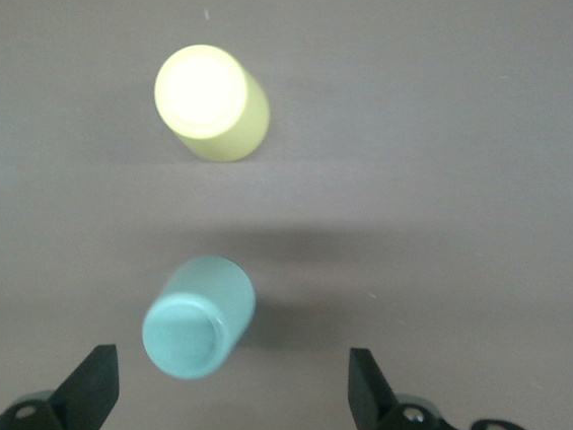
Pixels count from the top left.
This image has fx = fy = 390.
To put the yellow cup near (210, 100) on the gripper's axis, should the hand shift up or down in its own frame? Up
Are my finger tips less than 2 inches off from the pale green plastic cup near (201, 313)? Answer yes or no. No
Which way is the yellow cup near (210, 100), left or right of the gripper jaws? Left
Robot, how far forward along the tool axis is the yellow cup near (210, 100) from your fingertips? Approx. 3.3 inches
